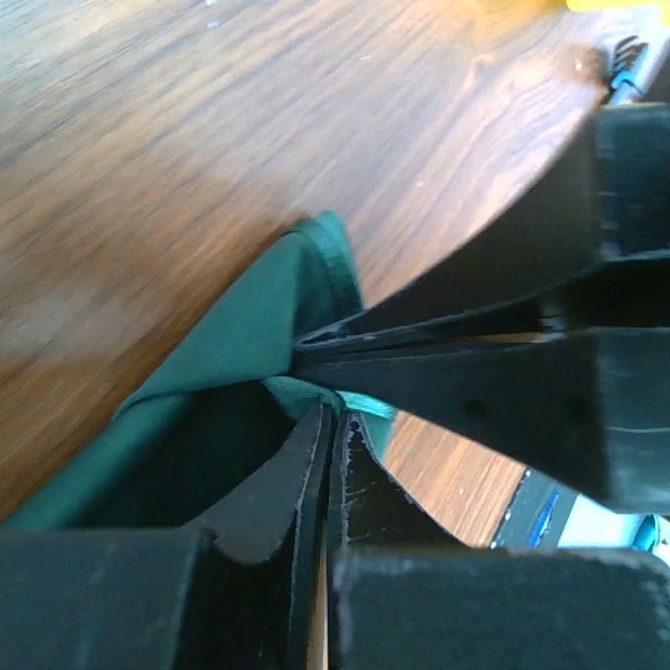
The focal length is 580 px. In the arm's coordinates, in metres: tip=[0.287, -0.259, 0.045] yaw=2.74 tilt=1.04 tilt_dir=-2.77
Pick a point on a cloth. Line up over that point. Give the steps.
Cloth: at (217, 409)
Spot straight below the gripper: (334, 420)
Error right in the image ≈ -0.013 m
Error up in the image ≈ 0.000 m
Image right, in the arm's axes = (cos(yaw), sin(yaw)) = (cos(2.74), sin(2.74)) = (-0.920, 0.391)
Image up, in the arm's axes = (-sin(yaw), cos(yaw)) = (-0.391, -0.920)
Move = error right * image right + error up * image up = -0.013 * (-0.920, 0.391) + 0.000 * (-0.391, -0.920) = (0.012, -0.005) m
Target = tip + move = (0.287, -0.259) + (0.012, -0.005) = (0.299, -0.264) m
Distance to move = sqrt(0.012^2 + (-0.005)^2) = 0.013 m
Lined up already (within 0.02 m)? 0.013 < 0.02, so yes
